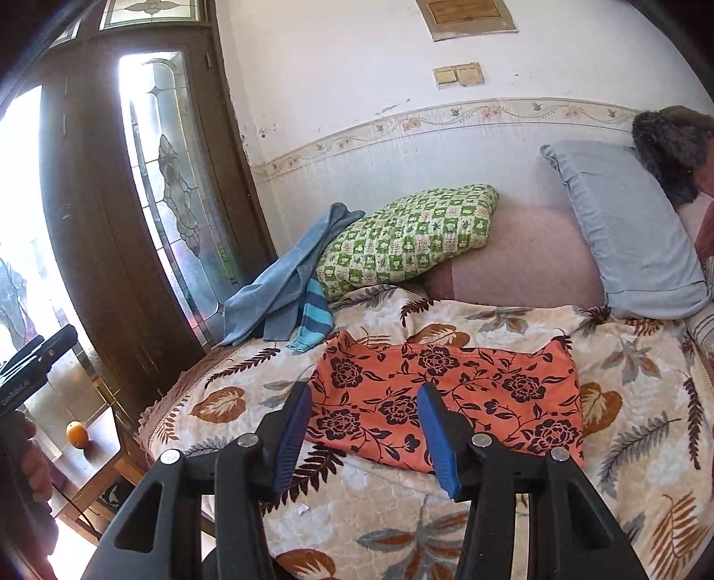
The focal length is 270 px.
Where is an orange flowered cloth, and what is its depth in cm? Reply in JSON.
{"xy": [519, 397], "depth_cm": 37.0}
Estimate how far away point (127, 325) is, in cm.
75.1
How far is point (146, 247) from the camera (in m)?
0.799
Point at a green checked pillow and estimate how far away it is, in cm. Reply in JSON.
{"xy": [425, 228], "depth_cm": 68.1}
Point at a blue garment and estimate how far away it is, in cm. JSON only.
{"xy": [316, 325], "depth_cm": 74.0}
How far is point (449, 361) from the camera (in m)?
0.496
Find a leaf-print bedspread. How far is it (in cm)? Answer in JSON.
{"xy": [348, 518], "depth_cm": 28.9}
